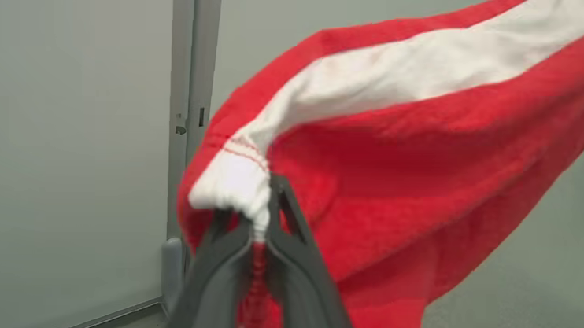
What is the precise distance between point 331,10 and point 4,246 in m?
0.62

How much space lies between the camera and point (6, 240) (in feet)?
1.60

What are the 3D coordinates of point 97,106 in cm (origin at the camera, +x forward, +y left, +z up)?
(47.8, 25.7, 7.7)

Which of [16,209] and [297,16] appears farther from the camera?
[297,16]

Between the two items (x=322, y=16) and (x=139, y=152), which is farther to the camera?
(x=322, y=16)

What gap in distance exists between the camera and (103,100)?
0.48 metres

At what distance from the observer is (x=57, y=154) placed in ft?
1.56

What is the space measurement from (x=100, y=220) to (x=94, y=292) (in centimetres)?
15.6

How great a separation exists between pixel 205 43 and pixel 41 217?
1.122 feet

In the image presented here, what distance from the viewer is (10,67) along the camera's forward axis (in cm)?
39.3

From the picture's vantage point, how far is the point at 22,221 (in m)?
0.49

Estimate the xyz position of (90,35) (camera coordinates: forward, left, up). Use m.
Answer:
(0.430, 0.241, 0.154)

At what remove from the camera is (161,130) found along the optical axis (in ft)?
1.83

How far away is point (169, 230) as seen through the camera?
65.4 centimetres

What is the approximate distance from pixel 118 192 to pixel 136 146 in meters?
0.08

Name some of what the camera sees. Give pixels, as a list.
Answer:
- red garment [412, 153]

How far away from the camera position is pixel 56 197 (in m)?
0.50

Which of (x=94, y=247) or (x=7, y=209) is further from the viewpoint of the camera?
(x=94, y=247)
